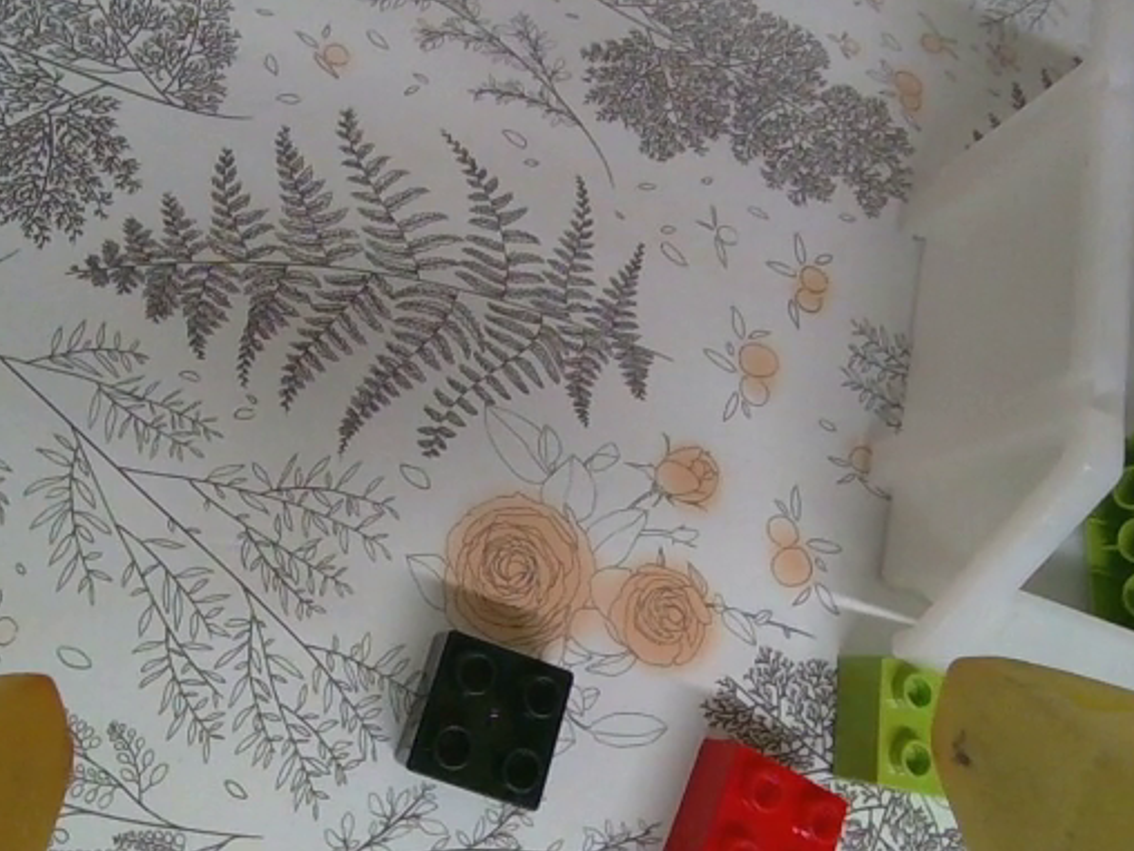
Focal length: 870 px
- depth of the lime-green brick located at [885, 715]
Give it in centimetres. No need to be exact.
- 22 cm
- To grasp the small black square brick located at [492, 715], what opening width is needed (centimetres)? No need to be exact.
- 3 cm
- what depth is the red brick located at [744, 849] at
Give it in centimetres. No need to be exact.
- 20 cm
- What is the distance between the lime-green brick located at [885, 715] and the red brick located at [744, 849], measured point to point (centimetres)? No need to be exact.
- 5 cm
